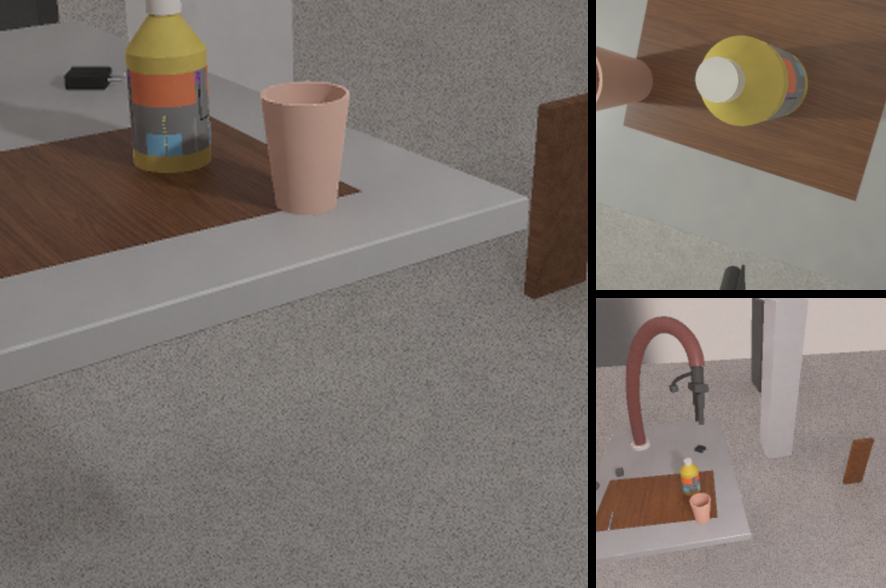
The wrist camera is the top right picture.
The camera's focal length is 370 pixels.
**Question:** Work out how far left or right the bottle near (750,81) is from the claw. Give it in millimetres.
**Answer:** left: 36 mm

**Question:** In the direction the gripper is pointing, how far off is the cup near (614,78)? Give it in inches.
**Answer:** around 8.9 in

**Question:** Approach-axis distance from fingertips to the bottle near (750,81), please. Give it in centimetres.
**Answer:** around 14.0 cm

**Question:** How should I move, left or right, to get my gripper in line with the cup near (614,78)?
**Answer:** left

